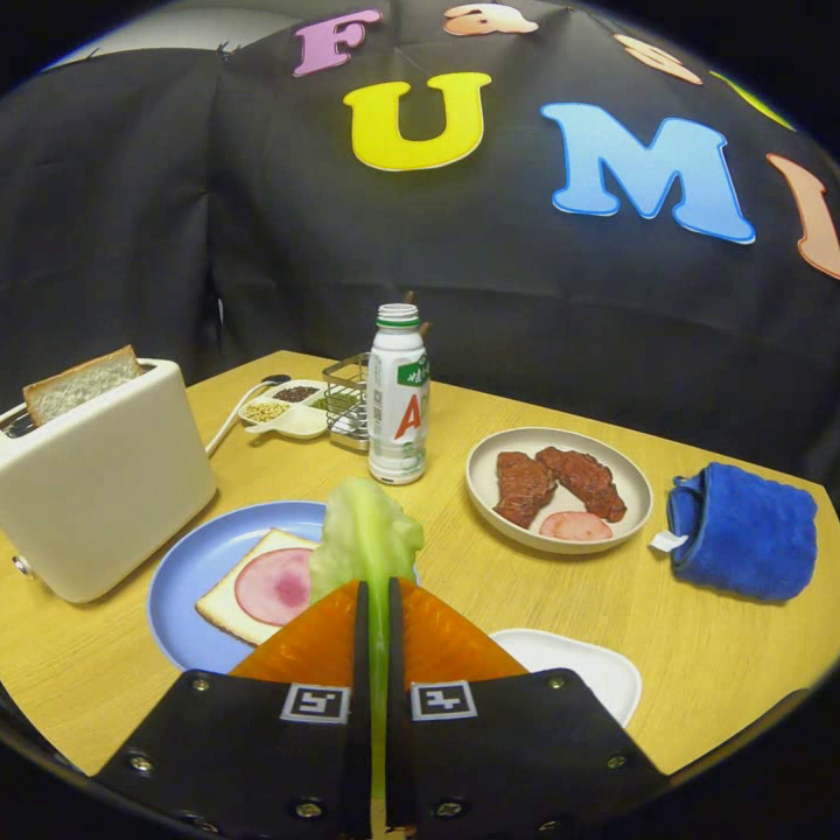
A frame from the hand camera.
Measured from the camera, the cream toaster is 23.2 centimetres away.
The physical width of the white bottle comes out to 5.9 centimetres.
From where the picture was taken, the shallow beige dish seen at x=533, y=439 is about 46.0 centimetres away.
